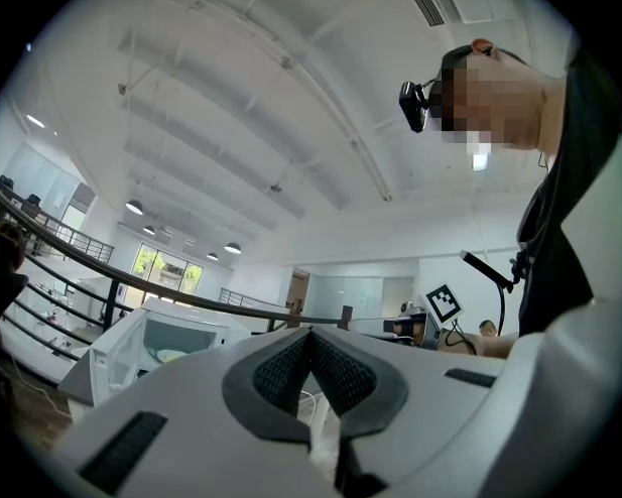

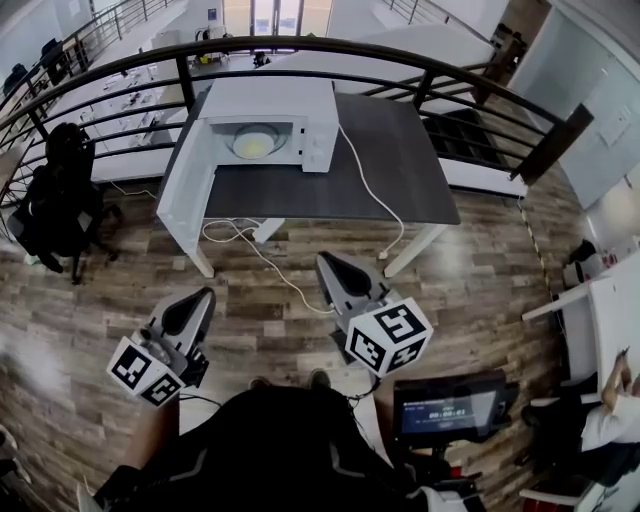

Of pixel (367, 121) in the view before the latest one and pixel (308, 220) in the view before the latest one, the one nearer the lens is pixel (367, 121) in the view before the latest one.
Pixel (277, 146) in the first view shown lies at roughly 2.43 m from the camera.
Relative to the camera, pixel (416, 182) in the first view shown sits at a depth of 2.43 m.
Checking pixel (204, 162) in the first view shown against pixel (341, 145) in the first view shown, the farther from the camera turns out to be pixel (204, 162) in the first view shown.
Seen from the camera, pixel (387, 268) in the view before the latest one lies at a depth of 3.92 m.
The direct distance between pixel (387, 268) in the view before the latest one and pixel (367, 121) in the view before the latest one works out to 3.48 m.
